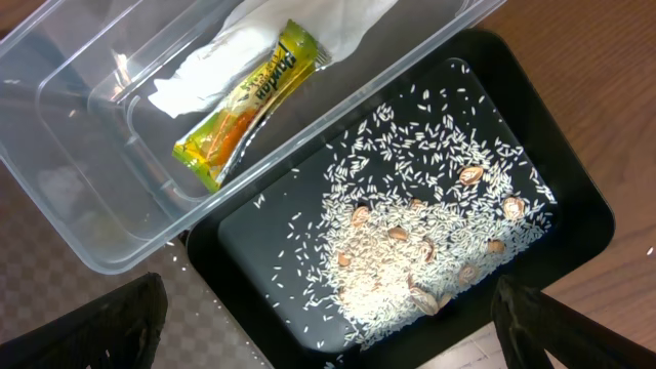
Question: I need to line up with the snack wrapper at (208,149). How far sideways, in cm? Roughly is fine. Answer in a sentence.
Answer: Seen from the wrist camera, the snack wrapper at (208,149) is offset from the fingertips by 9 centimeters to the left.

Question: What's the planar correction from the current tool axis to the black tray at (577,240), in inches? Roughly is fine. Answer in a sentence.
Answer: In the end effector's frame, pointing the fingers straight at the black tray at (577,240) calls for a shift of 8 inches to the right and 3 inches down.

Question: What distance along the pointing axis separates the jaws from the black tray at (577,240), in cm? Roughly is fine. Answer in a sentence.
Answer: The fingertips would draw level with the black tray at (577,240) after a forward move of 15 centimeters.

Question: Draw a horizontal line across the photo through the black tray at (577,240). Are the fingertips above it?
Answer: No.

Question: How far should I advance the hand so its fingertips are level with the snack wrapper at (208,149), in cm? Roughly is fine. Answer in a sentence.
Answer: Ignoring sideways offset, the snack wrapper at (208,149) is ahead of the fingertips along the gripper's pointing direction by 17 centimeters.

